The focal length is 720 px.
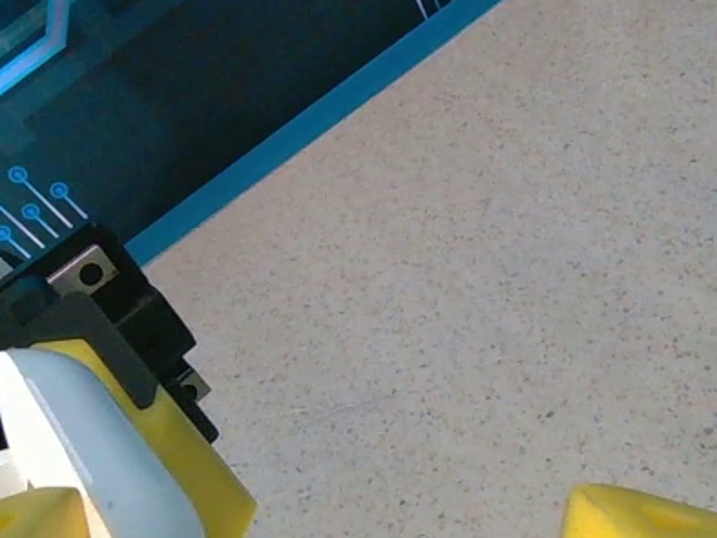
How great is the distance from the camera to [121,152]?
2.367ft

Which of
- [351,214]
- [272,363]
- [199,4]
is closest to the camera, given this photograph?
[272,363]

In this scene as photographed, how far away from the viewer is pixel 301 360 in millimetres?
552

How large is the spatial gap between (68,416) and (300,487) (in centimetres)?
39.7

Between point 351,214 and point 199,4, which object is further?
point 199,4

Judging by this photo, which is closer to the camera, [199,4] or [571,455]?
[571,455]

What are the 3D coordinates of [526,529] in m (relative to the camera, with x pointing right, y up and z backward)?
(0.093, -0.145, -0.406)

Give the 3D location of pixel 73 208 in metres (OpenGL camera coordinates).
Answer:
(-0.298, 0.063, -0.729)

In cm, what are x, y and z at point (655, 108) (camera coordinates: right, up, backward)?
(22.8, 12.4, -56.1)

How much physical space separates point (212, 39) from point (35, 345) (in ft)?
2.02

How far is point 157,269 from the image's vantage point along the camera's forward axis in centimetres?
70.6

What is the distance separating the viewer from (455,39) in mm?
737

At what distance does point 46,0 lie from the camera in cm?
61.7

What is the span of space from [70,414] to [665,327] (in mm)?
413

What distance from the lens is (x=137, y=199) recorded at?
2.483 feet

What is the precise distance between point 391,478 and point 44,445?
1.231 ft

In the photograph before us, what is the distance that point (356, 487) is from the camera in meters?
0.46

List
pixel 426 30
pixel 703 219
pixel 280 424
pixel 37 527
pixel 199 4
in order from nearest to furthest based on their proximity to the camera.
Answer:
1. pixel 37 527
2. pixel 703 219
3. pixel 280 424
4. pixel 199 4
5. pixel 426 30

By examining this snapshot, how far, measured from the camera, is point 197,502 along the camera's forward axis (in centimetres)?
12.7

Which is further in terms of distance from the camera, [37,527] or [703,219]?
[703,219]

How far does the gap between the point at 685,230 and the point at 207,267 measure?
40.7 cm

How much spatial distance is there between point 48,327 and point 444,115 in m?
0.56

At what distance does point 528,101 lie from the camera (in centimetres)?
62.8
